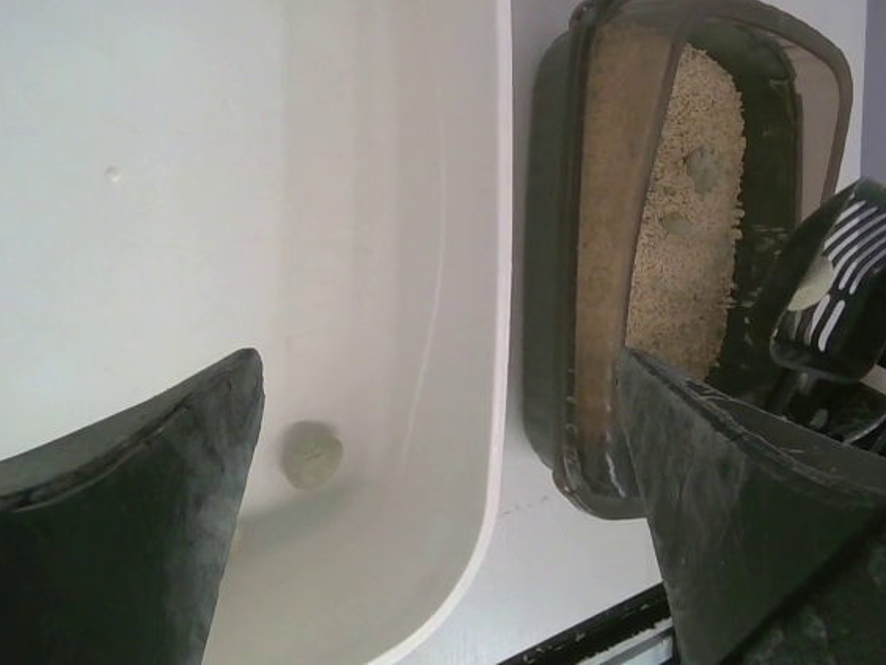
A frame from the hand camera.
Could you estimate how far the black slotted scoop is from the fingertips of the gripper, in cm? 33.1
